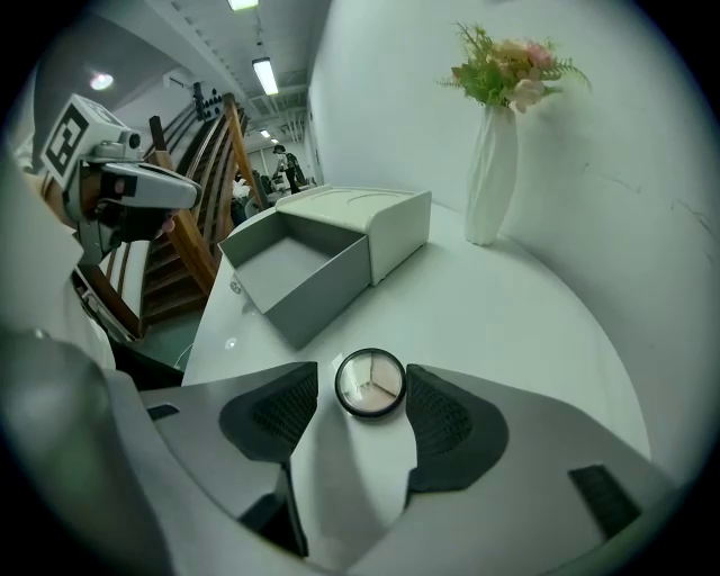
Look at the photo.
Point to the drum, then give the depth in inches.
The camera can't see the drum from here.
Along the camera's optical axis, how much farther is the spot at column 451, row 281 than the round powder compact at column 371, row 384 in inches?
Close to 3.7 in.
